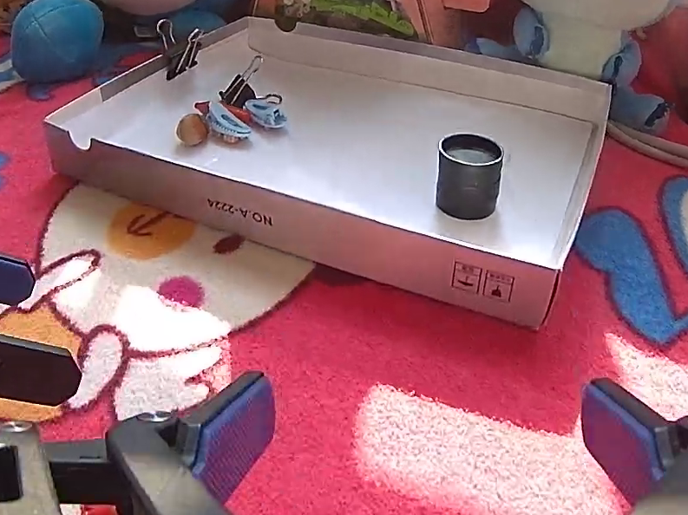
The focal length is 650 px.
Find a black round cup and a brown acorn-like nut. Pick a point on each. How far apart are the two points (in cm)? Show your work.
Black round cup: pixel (468, 159), depth: about 33.6 cm
Brown acorn-like nut: pixel (193, 131), depth: about 36.9 cm
Difference across the image: about 16.5 cm
Depth difference = 36.9 - 33.6 = 3.3 cm
Total distance = sqrt(difference across the image^2 + depth difference^2) = sqrt(16.5^2 + 3.3^2) = 16.8 cm
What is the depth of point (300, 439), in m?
0.223
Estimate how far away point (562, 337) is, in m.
0.277
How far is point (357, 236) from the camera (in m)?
0.283
